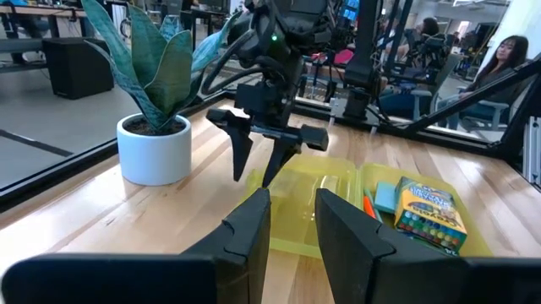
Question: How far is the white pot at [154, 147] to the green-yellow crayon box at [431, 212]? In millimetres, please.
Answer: Estimated: 341 mm.

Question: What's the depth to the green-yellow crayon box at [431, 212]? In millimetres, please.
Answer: Estimated at 313 mm.

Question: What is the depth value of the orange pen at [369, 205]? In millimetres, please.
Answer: 378 mm from the camera.

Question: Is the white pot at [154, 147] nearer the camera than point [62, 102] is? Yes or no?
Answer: yes

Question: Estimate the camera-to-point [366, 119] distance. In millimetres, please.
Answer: It's 684 mm away.

